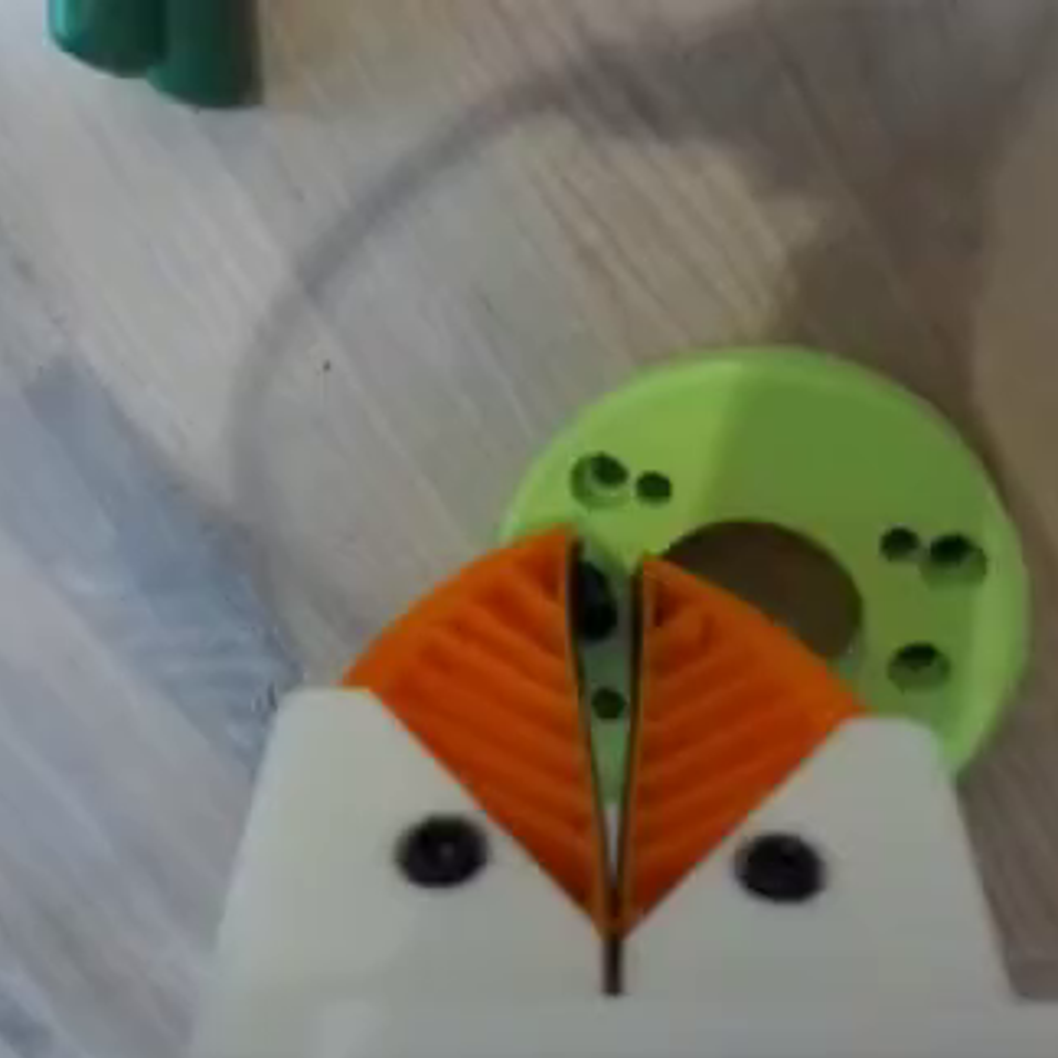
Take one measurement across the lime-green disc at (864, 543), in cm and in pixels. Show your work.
Actual size ~ 7.7 cm
Endpoints: (593, 406), (1027, 626)
Size in the image = sqrt((1027 - 593)**2 + (626 - 406)**2) = 487 px
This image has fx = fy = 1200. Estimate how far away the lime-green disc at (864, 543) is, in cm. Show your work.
Depth = focal length * actual size / size in the image = 1200 * 7.7 / 487 = 19.0 cm
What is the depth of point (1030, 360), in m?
0.191
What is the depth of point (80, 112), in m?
0.210
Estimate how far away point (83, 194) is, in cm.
21.5
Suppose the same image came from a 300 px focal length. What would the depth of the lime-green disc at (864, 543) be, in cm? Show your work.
Depth = focal length * actual size / size in the image = 300 * 7.7 / 487 = 4.7 cm
